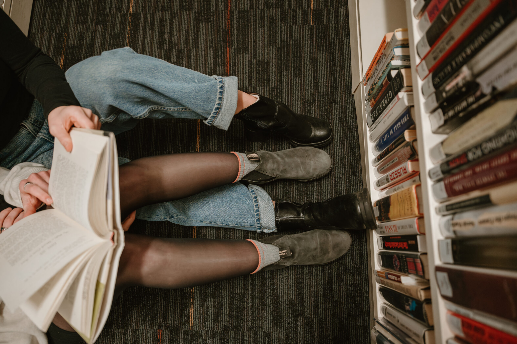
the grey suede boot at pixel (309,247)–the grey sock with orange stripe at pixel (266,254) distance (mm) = 149
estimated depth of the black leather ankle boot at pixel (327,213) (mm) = 834
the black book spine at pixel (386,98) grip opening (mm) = 29
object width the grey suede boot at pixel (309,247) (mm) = 97
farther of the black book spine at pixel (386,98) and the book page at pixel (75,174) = black book spine
